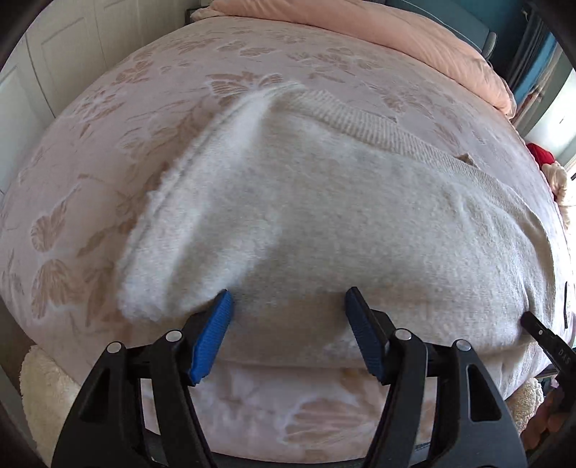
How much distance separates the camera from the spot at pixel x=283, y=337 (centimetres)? 11.6 cm
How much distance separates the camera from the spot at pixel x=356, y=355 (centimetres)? 11.5 cm
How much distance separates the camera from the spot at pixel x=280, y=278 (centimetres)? 12.4 cm
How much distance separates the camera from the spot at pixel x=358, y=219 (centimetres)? 14.2 cm
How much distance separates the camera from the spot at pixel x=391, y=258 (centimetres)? 13.2 cm
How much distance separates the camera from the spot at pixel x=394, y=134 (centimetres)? 19.6 cm
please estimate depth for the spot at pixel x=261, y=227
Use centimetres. 13.2 cm
